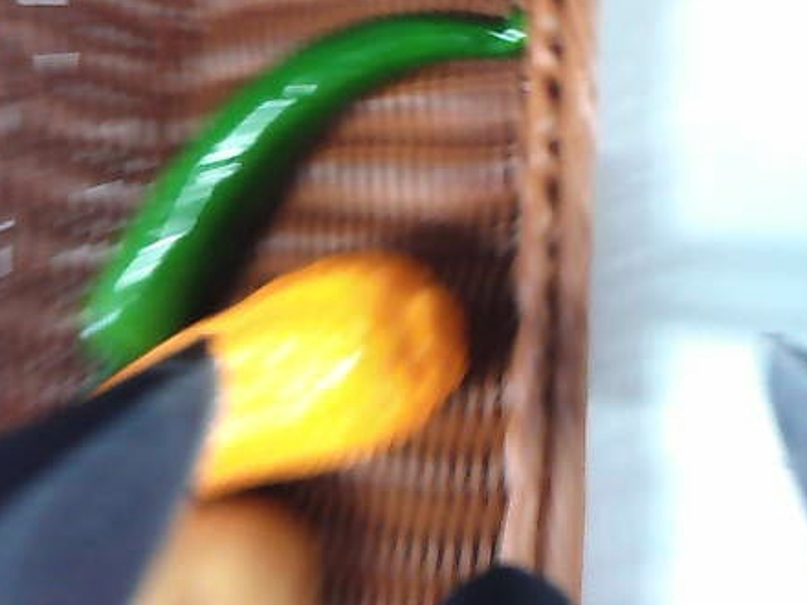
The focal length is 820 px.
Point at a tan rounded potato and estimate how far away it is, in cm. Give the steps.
Pixel: (235, 569)
Edge pixels: (151, 567), (320, 567)
Size in pixels = 320 − 151 = 169 px
True size ≈ 1.1 cm
Depth = focal length × true size ÷ size in pixels = 820 × 1.1 ÷ 169 = 5.3 cm
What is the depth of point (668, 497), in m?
0.083
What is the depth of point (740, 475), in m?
0.212
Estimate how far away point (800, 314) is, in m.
0.208
